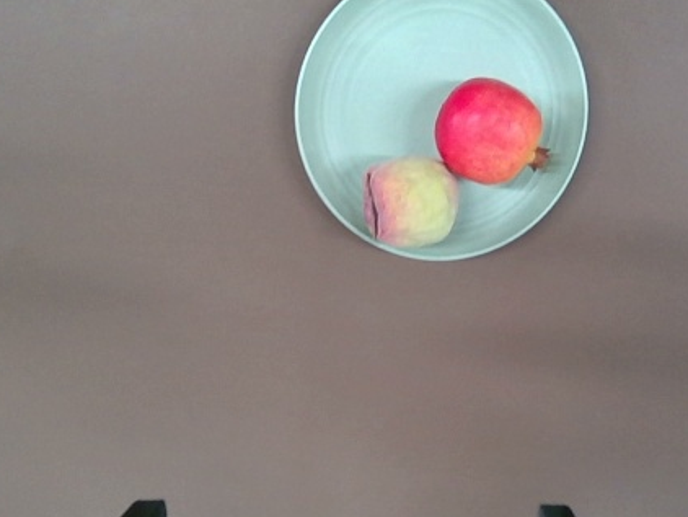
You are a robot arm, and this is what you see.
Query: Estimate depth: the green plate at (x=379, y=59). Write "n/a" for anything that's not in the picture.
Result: Around 19.8 in.
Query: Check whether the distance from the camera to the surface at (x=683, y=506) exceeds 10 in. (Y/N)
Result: Y.
